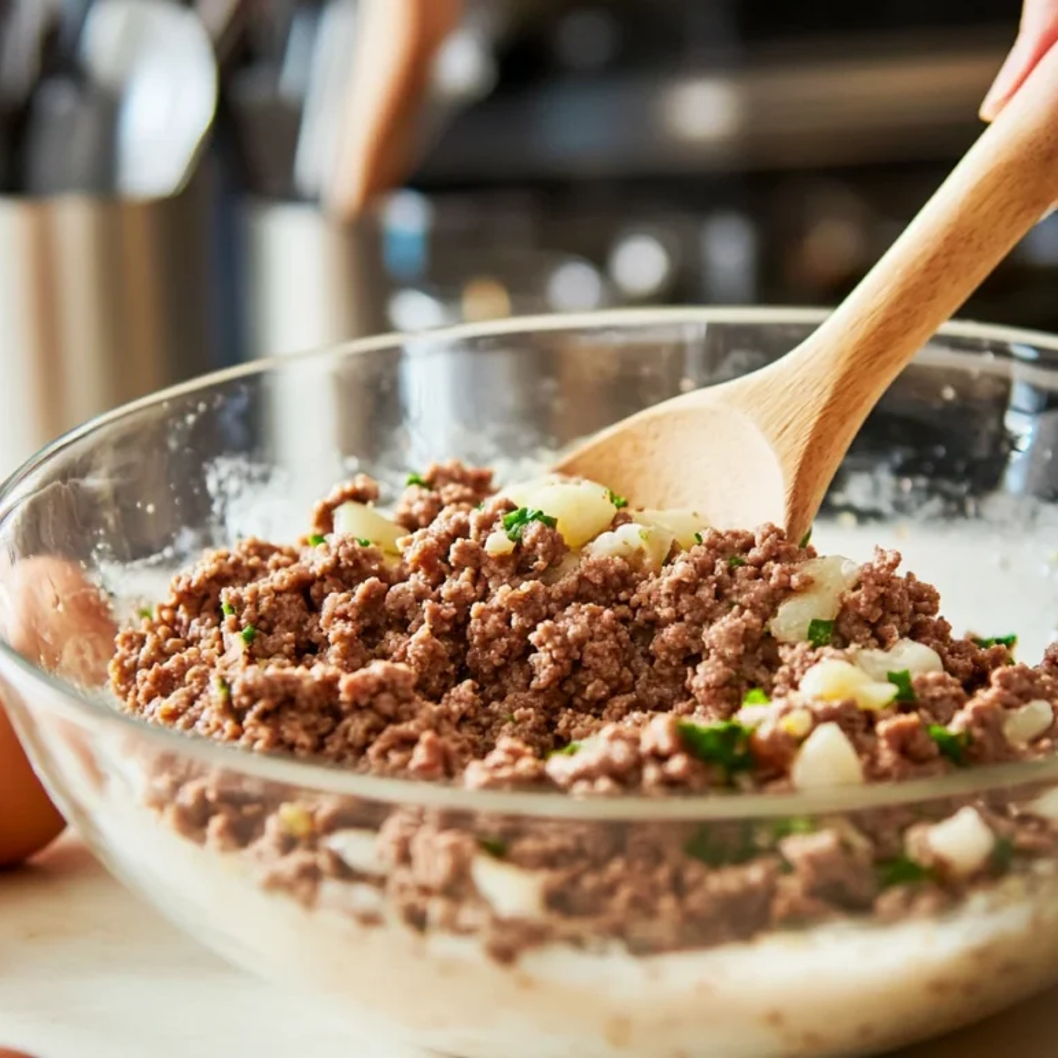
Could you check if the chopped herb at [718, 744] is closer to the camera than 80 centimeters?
yep

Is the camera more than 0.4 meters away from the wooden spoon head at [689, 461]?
yep

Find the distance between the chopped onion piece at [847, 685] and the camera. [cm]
51.0 centimeters

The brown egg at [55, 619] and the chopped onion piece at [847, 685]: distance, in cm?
20.0 centimeters

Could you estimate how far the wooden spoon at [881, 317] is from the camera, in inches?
24.0 inches

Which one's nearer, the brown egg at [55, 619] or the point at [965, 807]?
the point at [965, 807]

